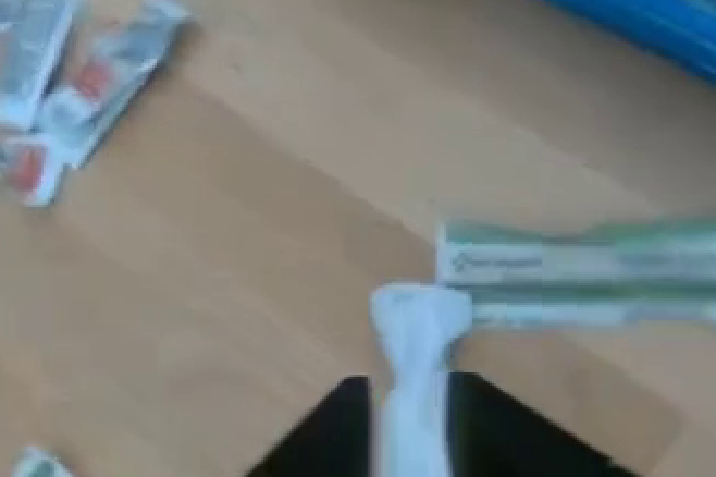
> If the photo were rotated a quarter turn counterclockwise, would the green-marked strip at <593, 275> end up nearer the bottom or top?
top
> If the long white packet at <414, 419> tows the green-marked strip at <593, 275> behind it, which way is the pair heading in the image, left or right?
left
